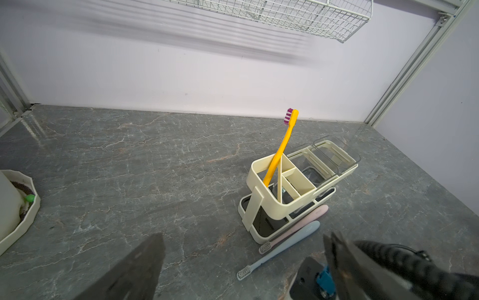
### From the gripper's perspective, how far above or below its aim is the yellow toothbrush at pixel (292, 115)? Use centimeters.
up by 1.5

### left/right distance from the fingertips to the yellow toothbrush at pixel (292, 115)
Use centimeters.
right by 7.5

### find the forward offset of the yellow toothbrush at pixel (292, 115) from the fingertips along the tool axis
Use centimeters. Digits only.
18.3

